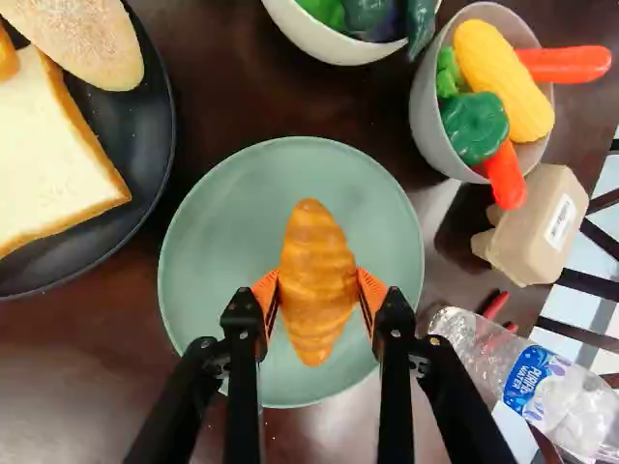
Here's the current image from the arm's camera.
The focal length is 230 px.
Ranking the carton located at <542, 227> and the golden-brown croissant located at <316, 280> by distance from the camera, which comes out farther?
The carton is further.
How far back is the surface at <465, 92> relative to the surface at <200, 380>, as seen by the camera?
4.2 inches farther.
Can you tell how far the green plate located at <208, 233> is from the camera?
Somewhere near 7.6 inches.
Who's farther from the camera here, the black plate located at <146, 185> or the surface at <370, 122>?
The surface at <370, 122> is deeper.
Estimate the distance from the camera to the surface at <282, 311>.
About 7.0 inches from the camera.
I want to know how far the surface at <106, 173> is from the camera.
Roughly 6.3 inches.
